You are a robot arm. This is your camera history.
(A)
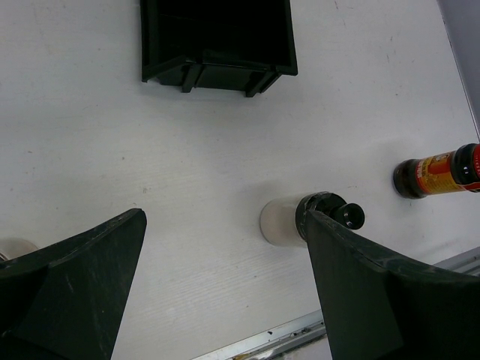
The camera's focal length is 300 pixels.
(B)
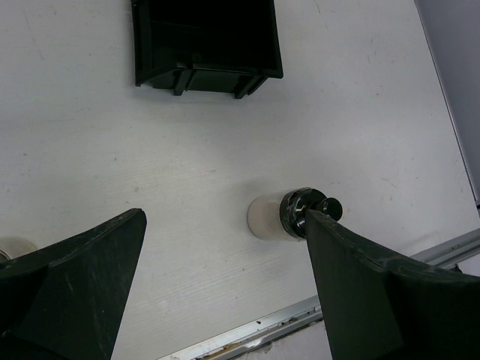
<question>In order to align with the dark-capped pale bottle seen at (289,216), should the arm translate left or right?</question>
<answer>right</answer>
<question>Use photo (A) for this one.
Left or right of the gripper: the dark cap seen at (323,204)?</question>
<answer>right</answer>
